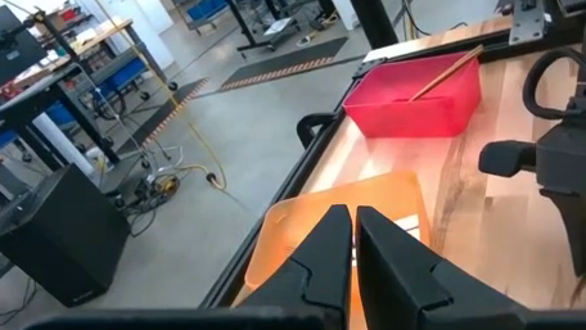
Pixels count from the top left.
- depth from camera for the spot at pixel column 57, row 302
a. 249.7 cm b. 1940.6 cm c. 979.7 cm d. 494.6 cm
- a
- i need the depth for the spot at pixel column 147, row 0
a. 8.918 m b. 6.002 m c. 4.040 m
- b
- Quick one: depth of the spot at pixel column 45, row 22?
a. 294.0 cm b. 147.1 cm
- a
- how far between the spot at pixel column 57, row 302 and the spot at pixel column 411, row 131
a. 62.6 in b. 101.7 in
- b
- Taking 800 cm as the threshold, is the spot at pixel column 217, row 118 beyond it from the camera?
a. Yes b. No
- b
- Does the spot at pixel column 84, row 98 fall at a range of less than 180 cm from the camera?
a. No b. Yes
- a
